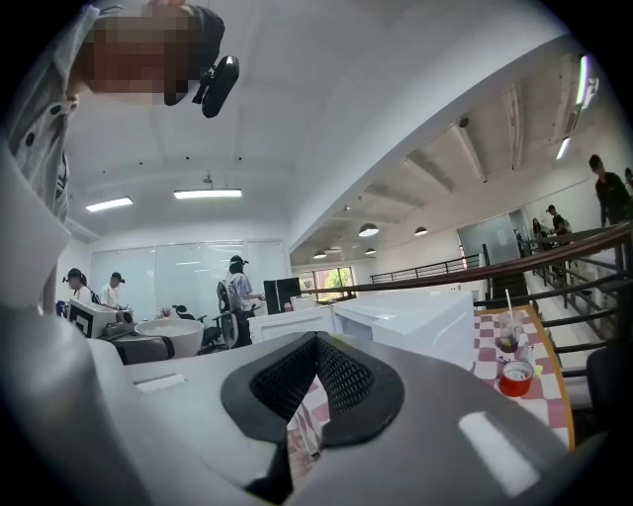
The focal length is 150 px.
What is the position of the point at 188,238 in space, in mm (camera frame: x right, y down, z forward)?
(-3047, -410, 2907)

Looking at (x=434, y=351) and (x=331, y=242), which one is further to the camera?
(x=331, y=242)

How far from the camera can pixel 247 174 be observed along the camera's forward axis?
2884 mm

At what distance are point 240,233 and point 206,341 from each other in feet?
8.238

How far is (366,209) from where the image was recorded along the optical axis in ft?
17.118

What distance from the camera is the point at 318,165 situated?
7.175 ft

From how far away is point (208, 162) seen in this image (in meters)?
2.294

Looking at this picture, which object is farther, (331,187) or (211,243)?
(211,243)

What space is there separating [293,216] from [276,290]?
2.040 m

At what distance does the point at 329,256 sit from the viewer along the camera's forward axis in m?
5.834

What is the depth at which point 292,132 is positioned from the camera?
7.235 feet

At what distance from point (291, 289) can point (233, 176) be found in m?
2.766

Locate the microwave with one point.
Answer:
(406, 322)

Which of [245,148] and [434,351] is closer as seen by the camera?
[434,351]

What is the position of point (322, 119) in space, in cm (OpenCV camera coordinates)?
(10.1, -218.6, 189.2)

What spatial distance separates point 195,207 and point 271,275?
262.0 centimetres

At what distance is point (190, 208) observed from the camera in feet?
9.803

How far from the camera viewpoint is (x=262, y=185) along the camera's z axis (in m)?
3.349
